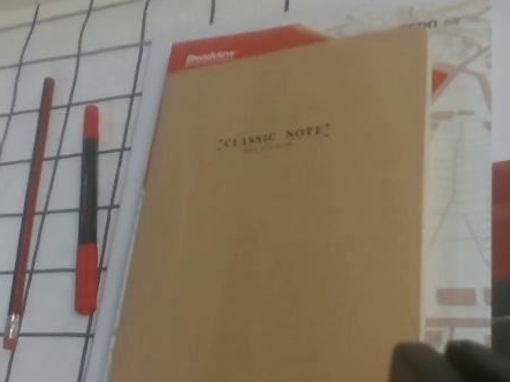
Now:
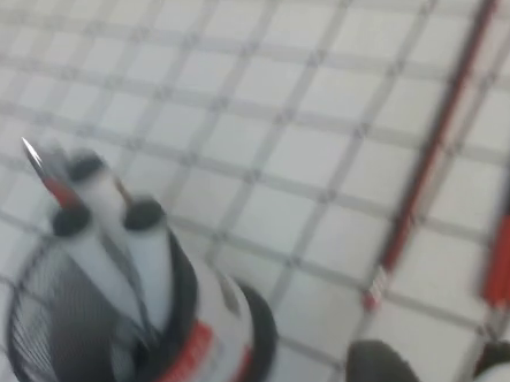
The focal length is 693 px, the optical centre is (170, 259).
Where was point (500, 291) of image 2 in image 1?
[87, 303]
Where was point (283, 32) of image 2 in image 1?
out of view
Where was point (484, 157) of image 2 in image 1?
[63, 210]
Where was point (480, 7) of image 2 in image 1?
[42, 104]
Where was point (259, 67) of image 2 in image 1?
out of view
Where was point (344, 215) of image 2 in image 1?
out of view
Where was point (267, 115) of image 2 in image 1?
out of view
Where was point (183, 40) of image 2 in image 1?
out of view
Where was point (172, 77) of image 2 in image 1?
out of view
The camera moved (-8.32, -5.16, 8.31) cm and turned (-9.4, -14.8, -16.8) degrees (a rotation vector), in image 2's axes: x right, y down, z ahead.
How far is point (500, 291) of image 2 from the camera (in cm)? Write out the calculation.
Same point in image 1: (87, 303)
Lens distortion: small
Corrected for the turn = (87, 303) rotated by (9.4, 14.8, 16.8) degrees = (272, 190)
Parallax in x = 272 - 500 = -228 px
Pixels from centre = 272 - 170 = 102 px
Depth = (focal length * move right - pixels from centre * move ahead) / parallax = (693 * (-8.32) - 102 * 8.31) / (-228) = (-5765.76 - 847.62) / (-228) = -6613.38 / (-228) = 29.0 cm
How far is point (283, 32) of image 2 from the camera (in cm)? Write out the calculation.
Same point in image 1: out of view, so can't triangulate
Estimated depth ≈ 43.2 cm
